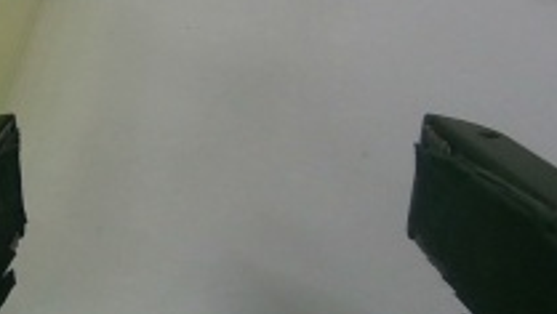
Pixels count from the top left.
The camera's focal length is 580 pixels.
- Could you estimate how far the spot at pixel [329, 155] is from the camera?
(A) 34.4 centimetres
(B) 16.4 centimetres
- (B) 16.4 centimetres
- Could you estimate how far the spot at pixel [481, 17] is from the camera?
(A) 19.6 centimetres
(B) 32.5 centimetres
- (A) 19.6 centimetres
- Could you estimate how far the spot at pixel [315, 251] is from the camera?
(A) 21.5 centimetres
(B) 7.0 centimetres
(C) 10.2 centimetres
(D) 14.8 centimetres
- (D) 14.8 centimetres
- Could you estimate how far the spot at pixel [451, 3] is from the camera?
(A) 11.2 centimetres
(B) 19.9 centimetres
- (B) 19.9 centimetres
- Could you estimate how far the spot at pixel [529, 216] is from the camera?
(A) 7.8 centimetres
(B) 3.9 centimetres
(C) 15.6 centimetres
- (A) 7.8 centimetres
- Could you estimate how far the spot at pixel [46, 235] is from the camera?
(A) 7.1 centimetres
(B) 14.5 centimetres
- (B) 14.5 centimetres
